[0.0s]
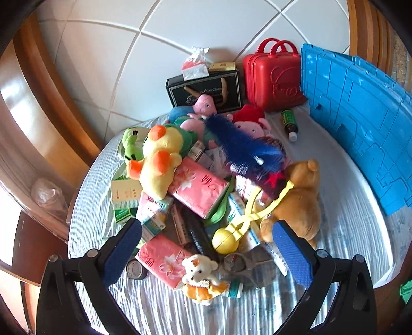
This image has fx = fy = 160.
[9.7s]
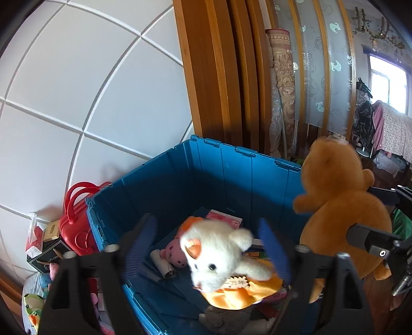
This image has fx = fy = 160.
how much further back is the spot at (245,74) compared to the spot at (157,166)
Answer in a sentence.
Depth-wise, the spot at (245,74) exceeds the spot at (157,166) by 11.7 cm.
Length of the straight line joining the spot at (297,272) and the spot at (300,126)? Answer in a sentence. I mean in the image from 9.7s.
The vector from the spot at (297,272) to the spot at (300,126) has a length of 138.7 cm.
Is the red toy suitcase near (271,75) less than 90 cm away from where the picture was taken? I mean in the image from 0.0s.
yes
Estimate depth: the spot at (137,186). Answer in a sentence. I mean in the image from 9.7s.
From the lens, the spot at (137,186) is about 43.0 cm away.
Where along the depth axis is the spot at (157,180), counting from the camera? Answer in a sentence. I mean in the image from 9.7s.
The camera depth at the spot at (157,180) is 47.8 cm.
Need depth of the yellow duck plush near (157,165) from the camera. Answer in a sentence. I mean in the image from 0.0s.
The camera sees the yellow duck plush near (157,165) at a depth of 28.4 cm.
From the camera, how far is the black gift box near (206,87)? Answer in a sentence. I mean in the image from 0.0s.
The black gift box near (206,87) sits 51.7 cm from the camera.
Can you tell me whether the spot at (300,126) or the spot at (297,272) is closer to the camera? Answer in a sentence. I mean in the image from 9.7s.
Of the spot at (300,126) and the spot at (297,272), the camera is closer to the spot at (297,272).
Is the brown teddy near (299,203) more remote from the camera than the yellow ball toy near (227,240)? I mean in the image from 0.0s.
no
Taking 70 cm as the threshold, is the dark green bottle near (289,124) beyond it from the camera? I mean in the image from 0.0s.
no
